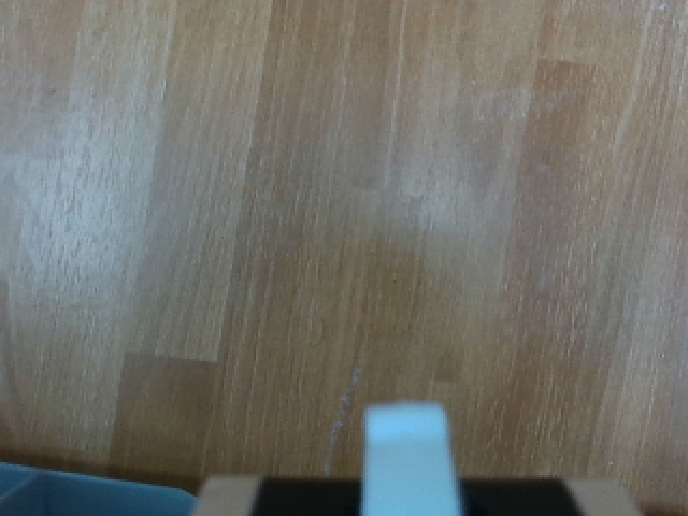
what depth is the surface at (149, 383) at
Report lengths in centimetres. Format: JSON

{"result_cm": 19.7}

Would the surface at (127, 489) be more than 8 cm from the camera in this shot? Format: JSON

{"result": true}

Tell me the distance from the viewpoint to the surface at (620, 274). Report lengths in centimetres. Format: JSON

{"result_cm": 20.0}

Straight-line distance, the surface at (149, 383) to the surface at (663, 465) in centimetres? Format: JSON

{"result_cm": 15.7}

